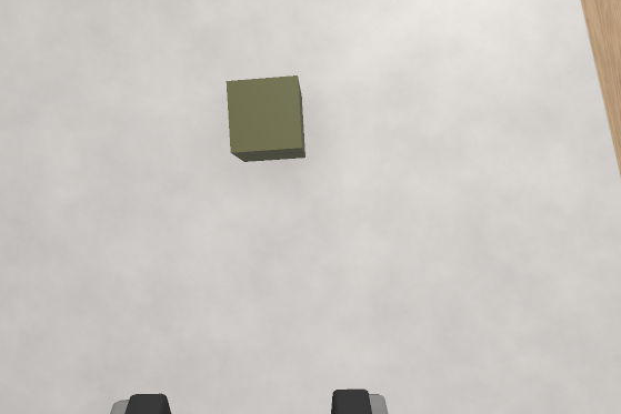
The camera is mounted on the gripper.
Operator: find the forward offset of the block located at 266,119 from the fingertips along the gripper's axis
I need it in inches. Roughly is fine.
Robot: 9 in
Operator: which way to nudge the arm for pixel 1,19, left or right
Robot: left
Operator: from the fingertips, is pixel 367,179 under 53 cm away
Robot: yes
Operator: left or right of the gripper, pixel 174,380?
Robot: left
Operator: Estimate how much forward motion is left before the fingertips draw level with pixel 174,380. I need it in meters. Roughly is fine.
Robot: 0.16 m
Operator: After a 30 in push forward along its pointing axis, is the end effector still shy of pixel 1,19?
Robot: no
